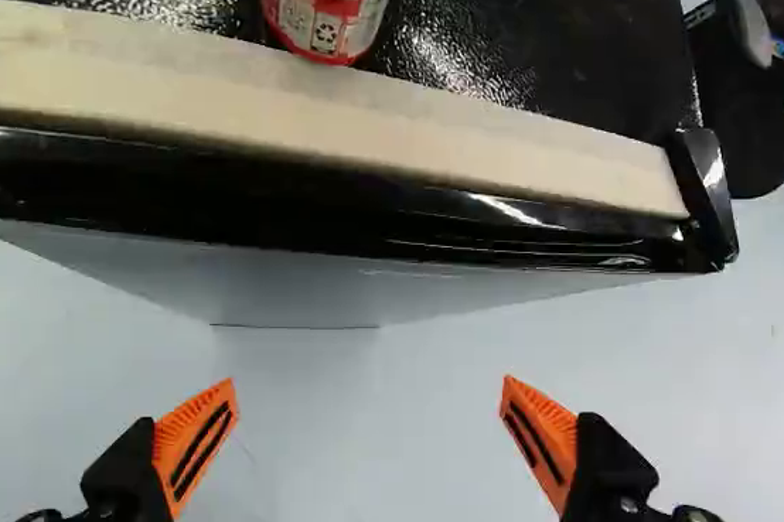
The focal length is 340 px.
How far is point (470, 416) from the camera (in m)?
1.063
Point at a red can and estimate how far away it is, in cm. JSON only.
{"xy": [329, 2], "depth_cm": 13.3}
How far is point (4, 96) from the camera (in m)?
0.125
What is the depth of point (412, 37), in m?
0.187
